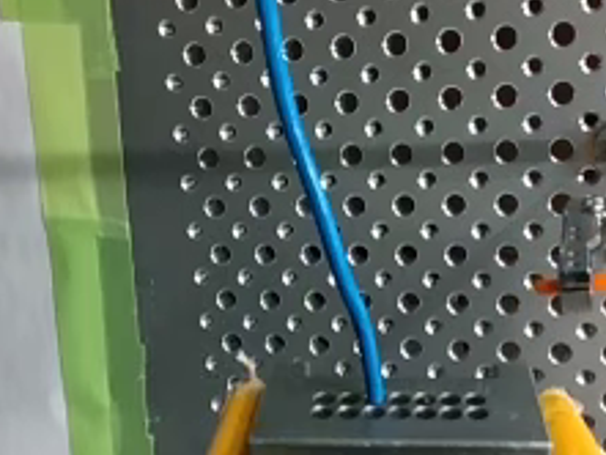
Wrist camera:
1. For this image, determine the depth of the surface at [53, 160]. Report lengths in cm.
36.8 centimeters or so.
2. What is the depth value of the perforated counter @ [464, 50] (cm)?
Depth: 30.2 centimeters.
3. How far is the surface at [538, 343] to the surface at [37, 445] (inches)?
My estimate is 9.9 inches.
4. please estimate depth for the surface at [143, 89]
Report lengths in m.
0.346 meters, roughly.
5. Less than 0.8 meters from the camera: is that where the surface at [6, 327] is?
Yes
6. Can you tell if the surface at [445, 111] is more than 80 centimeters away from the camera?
No
